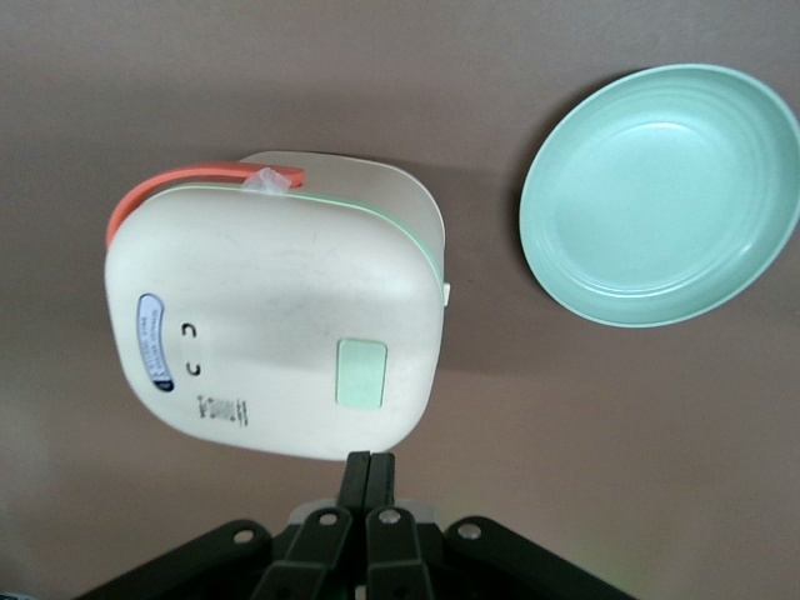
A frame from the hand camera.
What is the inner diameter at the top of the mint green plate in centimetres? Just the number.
18.7
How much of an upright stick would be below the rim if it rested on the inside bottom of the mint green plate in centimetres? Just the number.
1.6
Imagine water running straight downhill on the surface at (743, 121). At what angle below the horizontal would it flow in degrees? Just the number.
23
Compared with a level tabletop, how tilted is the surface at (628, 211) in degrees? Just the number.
1
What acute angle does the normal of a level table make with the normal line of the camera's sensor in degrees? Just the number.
28
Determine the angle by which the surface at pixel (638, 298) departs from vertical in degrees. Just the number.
64
